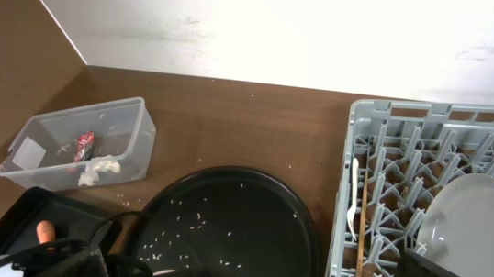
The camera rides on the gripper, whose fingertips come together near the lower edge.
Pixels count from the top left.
- What distance lies between the pale round plate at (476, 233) and the tips of the gripper? Give it in cm.
= 39.8
